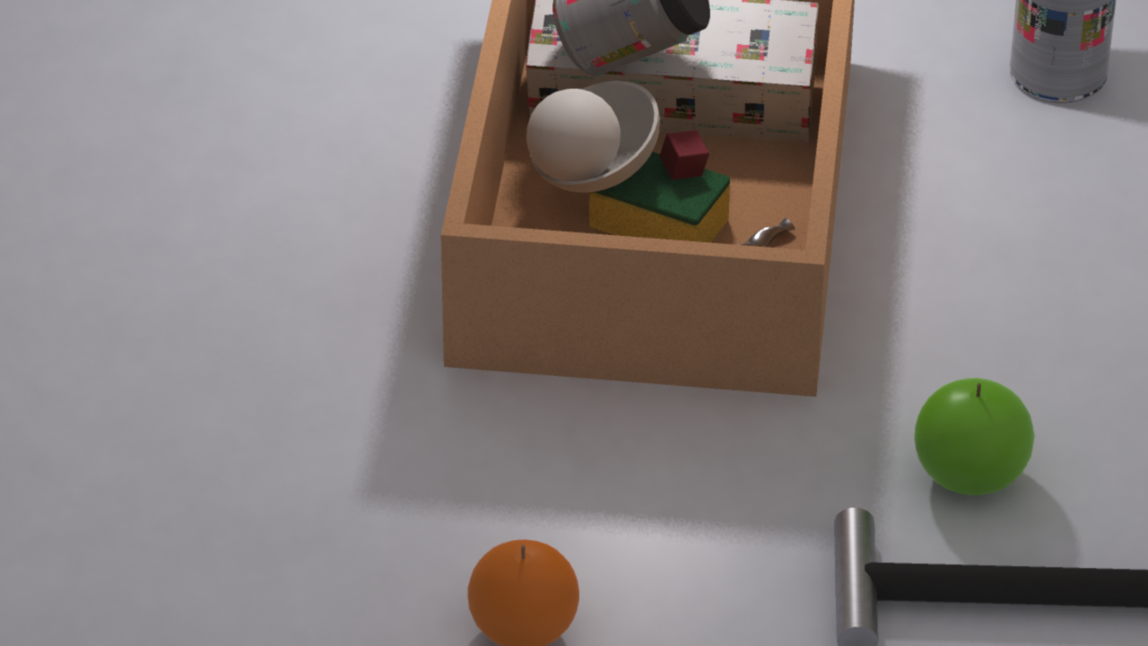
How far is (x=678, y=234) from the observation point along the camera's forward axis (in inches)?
112.86

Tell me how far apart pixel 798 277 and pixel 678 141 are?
0.681ft

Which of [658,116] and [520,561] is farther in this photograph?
[658,116]

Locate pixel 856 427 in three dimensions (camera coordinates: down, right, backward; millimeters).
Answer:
(72, 194, -2752)

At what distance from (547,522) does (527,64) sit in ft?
1.35

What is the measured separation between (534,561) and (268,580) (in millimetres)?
193

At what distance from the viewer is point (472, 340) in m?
2.78

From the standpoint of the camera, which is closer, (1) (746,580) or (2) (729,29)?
(1) (746,580)

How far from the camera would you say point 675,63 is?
2.93 metres

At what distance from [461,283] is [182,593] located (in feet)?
0.97

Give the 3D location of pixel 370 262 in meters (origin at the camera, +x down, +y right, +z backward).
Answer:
(-0.043, -0.146, -2.881)

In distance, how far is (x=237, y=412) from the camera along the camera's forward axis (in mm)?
2761

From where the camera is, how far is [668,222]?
286.4 cm

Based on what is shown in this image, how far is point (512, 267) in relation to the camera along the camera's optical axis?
8.957 ft

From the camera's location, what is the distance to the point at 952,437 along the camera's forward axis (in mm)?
2656

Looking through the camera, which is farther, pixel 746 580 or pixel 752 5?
pixel 752 5

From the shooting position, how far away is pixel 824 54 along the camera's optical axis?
3.04 metres
